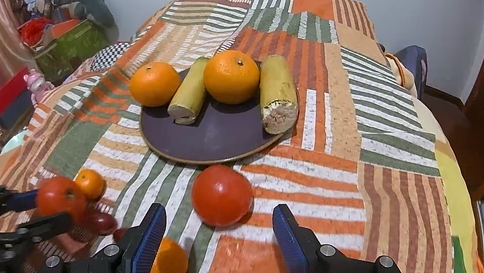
Of the tomato at (221, 193) and the small orange at (156, 83), the lower depth value goes to the tomato.
The span of the tomato at (221, 193) from edge to edge is 43 mm.
The camera is separated from the dark round plate by 227 mm.
